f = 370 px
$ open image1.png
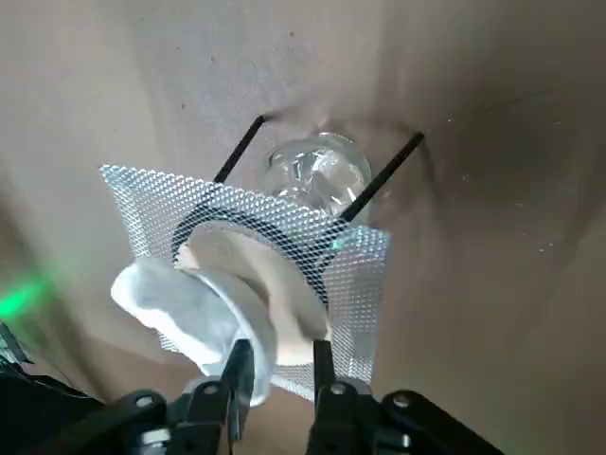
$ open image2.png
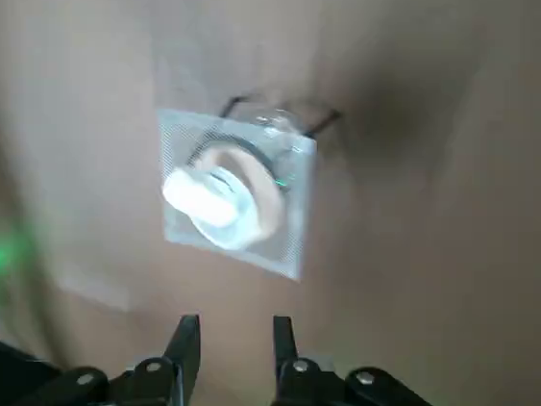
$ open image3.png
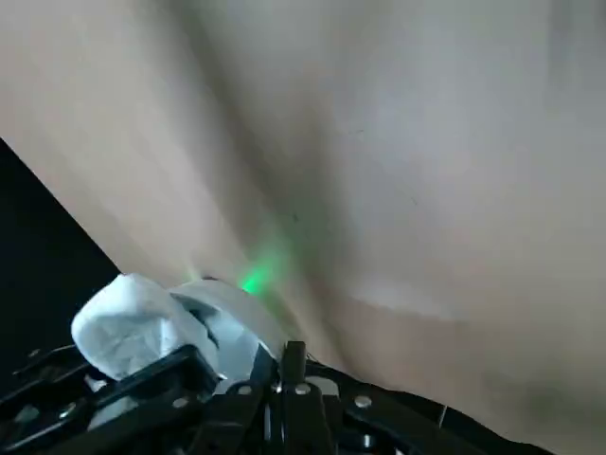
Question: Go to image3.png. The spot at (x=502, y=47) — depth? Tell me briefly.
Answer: About 28cm from the camera.

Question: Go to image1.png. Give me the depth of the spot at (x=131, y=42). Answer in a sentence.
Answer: The depth is 27cm.

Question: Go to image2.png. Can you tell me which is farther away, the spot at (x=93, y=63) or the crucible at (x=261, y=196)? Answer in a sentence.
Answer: It would be the spot at (x=93, y=63).

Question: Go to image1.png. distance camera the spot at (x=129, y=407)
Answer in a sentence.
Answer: That's 10cm.

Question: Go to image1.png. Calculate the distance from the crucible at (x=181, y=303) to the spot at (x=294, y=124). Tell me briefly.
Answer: 15cm or so.

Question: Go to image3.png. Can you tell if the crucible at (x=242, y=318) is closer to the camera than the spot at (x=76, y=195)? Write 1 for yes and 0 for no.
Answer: 1

